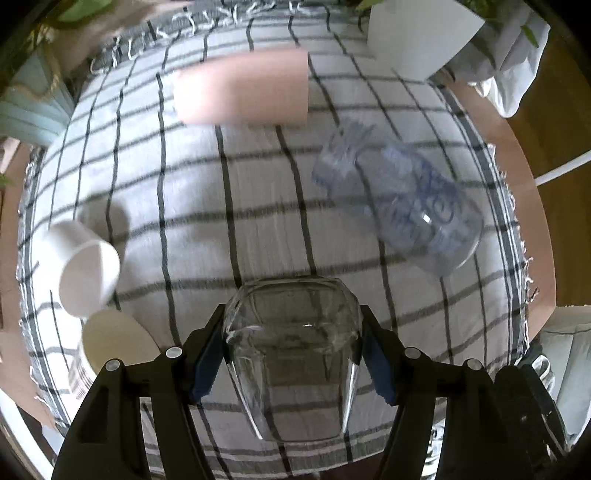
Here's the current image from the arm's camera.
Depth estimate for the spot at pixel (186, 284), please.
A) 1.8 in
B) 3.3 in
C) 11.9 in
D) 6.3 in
D
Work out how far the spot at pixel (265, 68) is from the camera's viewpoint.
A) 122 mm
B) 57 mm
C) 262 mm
A
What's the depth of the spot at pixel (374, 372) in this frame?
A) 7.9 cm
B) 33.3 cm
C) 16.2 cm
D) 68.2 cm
A
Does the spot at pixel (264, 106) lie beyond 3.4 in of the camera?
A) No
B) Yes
B
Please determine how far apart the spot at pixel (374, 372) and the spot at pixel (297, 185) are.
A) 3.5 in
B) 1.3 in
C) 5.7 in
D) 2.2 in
C
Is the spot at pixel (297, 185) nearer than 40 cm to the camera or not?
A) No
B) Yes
B
